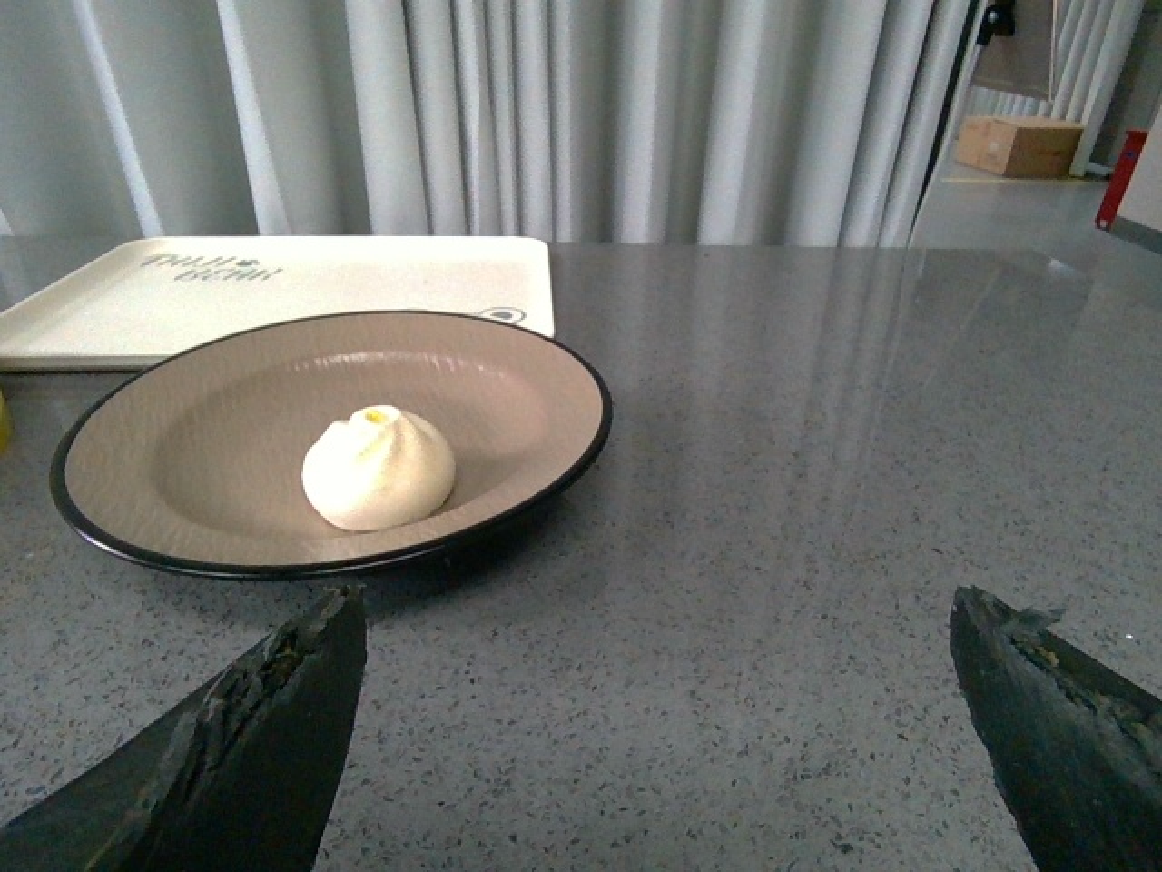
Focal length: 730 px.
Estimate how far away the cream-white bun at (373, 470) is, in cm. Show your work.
True span ≈ 5.7 cm
Edges: (305, 493), (450, 445)
Span in pixels = sqrt((450 - 305)^2 + (493 - 445)^2) = 153 px
Distance from the camera = focal length * true span / span in pixels = 730 * 5.7 / 153 = 27.2 cm
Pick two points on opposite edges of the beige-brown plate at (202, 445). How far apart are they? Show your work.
True span ≈ 21.0 cm
Edges: (50, 490), (610, 402)
Span in pixels = sqrt((610 - 50)^2 + (490 - 402)^2) = 567 px
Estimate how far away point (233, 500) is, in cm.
29.3
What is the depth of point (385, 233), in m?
0.713
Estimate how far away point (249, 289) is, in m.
0.574
